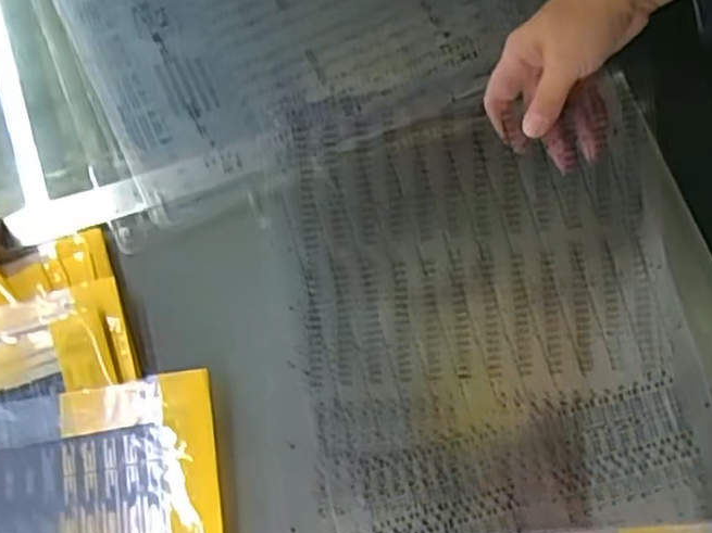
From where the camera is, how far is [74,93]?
0.656 metres

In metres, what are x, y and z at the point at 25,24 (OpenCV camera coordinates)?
(-0.273, -0.199, 0.687)

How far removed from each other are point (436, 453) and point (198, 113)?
1.090 feet

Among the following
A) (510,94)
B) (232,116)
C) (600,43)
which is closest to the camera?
(600,43)

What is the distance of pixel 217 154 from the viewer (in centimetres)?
63.0

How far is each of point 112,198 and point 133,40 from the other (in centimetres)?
14.3

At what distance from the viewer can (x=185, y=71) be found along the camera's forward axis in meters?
0.661

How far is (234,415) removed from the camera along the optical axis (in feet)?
1.790

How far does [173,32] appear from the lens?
0.681m

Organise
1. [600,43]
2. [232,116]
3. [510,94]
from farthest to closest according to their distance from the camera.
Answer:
1. [232,116]
2. [510,94]
3. [600,43]

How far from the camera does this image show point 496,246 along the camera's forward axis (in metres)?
0.567

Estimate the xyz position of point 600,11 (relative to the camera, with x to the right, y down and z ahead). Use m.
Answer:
(0.156, -0.161, 0.503)

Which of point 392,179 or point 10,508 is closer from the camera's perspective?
point 10,508

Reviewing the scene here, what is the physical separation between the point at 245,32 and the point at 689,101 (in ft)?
1.252

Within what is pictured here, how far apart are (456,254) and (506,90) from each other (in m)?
0.122

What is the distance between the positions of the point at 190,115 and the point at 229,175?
0.064m

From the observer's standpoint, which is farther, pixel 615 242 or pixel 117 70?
pixel 117 70

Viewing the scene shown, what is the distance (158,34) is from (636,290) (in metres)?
0.441

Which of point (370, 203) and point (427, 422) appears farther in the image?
point (370, 203)

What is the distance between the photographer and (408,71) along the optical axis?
25.76 inches

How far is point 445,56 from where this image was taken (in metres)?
0.657

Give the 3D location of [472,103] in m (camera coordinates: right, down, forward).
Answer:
(0.094, -0.128, 0.628)

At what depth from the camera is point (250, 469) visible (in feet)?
1.732
